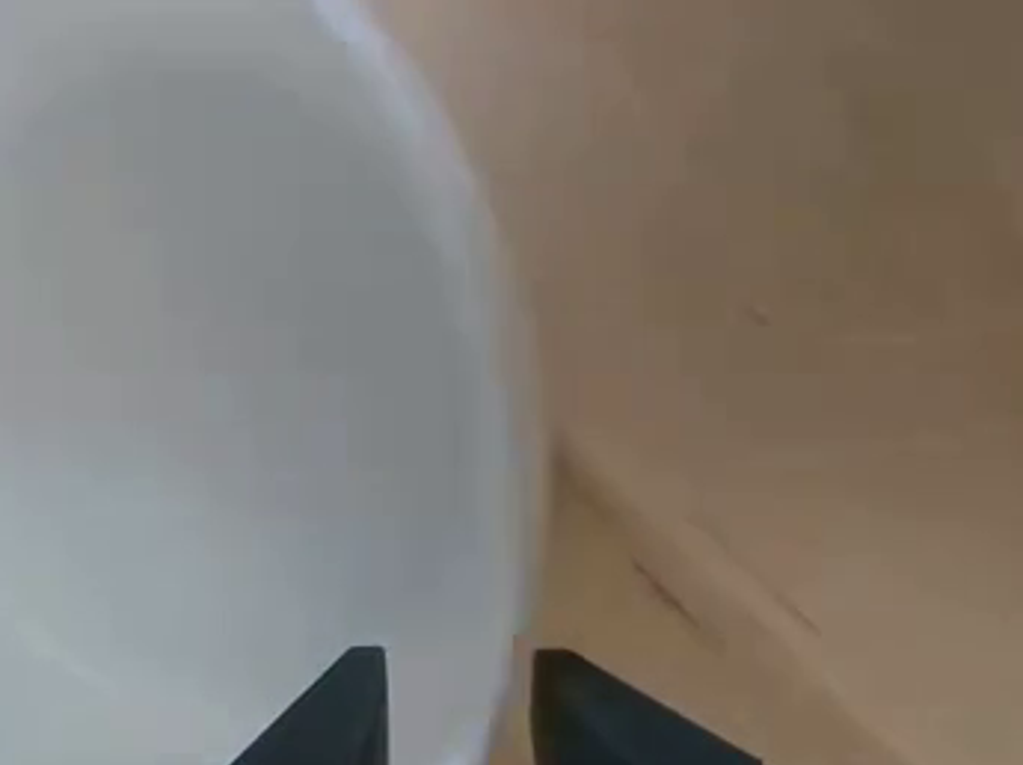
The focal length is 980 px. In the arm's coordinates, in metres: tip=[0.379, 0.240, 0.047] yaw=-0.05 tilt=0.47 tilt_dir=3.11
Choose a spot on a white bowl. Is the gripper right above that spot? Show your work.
White bowl: pixel (22, 318)
Spot straight below the gripper: (606, 541)
Error right in the image ~ -0.108 m
Error up in the image ~ 0.028 m
Image right, in the arm's axes = (cos(yaw), sin(yaw)) = (cos(-0.05), sin(-0.05)) = (0.999, -0.050)
Image up, in the arm's axes = (-sin(yaw), cos(yaw)) = (0.050, 0.999)
Move = error right * image right + error up * image up = -0.108 * (0.999, -0.050) + 0.028 * (0.050, 0.999) = (-0.106, 0.033) m
Goal = tip + move = (0.379, 0.240) + (-0.106, 0.033) = (0.273, 0.273) m
Distance to move = sqrt((-0.106)**2 + 0.033**2) = 0.111 m
Lined up (within 0.02 m)? 0.111 >= 0.02, so no
